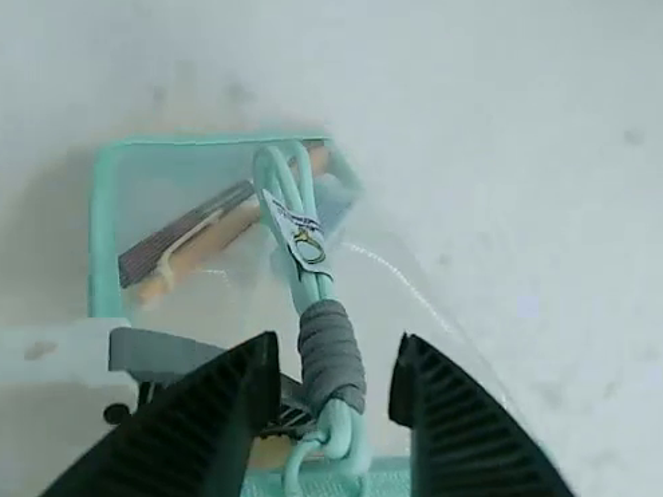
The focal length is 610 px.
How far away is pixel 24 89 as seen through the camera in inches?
12.99

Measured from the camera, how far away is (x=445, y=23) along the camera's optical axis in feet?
1.32

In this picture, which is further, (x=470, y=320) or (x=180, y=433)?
(x=470, y=320)

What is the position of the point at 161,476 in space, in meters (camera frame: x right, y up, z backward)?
(-0.025, -0.033, -0.088)

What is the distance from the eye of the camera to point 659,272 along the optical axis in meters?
0.39

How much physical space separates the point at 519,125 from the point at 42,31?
0.29 metres

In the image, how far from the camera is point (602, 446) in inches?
13.97

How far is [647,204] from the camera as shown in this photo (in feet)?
1.30

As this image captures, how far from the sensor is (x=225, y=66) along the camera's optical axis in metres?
0.36

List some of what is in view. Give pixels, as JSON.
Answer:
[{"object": "clear pouch", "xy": [208, 240]}]

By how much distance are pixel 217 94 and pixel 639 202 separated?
271 millimetres

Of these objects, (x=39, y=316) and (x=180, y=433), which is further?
(x=39, y=316)

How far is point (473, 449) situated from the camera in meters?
0.10

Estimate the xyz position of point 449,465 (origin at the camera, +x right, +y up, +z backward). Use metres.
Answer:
(0.018, -0.032, -0.092)

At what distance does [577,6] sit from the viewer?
420 mm

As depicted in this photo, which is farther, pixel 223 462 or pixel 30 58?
pixel 30 58

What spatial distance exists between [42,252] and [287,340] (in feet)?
0.46
